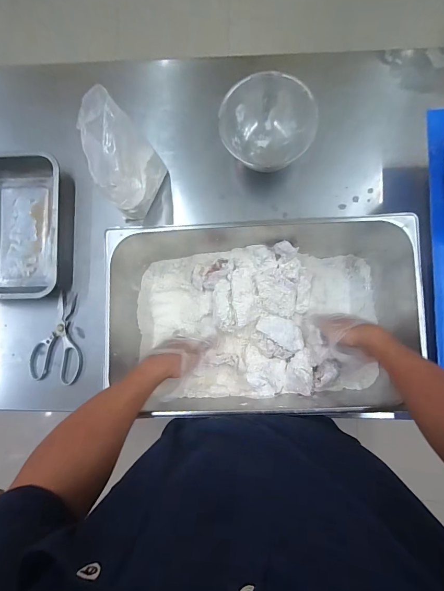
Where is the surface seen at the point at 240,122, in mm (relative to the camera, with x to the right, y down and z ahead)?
(45, -357, 704)

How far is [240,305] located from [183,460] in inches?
11.58

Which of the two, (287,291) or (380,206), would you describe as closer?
(287,291)

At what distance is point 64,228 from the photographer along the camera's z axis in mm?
735

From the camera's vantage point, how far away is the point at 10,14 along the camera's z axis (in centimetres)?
196.4

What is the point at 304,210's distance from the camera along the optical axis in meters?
0.694

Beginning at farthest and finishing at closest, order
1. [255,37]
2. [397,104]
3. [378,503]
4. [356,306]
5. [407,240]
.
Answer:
[255,37]
[397,104]
[356,306]
[407,240]
[378,503]

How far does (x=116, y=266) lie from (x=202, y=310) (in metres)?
0.182

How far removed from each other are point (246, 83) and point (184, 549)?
73.2cm

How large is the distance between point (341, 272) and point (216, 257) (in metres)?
0.262

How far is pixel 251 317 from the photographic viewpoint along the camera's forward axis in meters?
0.593

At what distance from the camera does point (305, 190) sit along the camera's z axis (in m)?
0.711

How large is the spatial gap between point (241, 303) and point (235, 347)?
10.3cm

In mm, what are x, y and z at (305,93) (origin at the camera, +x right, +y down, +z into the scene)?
(161, -371, 621)

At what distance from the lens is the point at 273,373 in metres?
0.585

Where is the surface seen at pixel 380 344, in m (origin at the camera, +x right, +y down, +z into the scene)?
(0.245, 0.079, 0.459)

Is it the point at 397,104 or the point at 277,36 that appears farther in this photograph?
the point at 277,36

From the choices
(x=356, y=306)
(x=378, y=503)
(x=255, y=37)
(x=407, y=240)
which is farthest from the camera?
(x=255, y=37)

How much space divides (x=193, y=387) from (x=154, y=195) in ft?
1.369

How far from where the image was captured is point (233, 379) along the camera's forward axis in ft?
2.019

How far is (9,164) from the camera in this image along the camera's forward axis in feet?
2.477

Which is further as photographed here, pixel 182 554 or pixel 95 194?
pixel 95 194

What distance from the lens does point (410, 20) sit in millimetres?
1662
